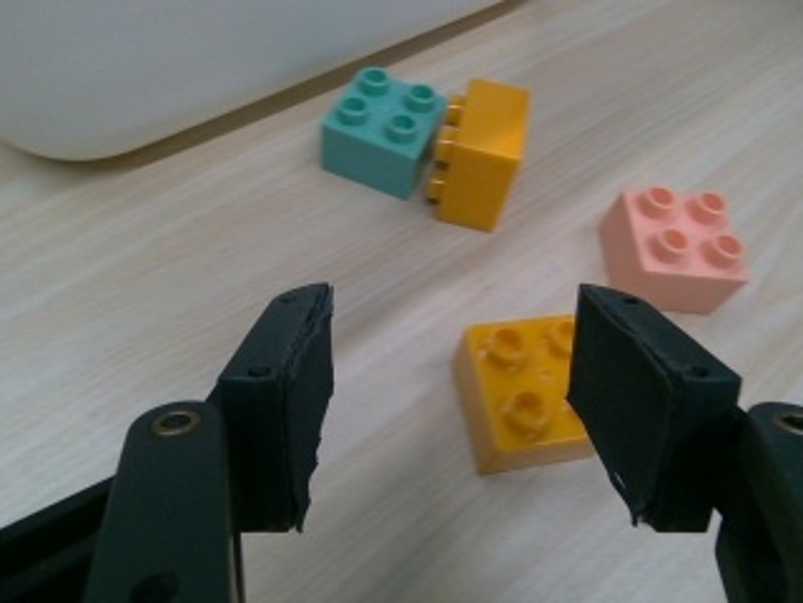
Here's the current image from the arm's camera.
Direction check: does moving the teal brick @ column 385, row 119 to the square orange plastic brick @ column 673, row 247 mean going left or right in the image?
Right
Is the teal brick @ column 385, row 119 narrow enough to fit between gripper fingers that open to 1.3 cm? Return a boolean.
False
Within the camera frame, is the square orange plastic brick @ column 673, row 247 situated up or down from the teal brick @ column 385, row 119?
Down
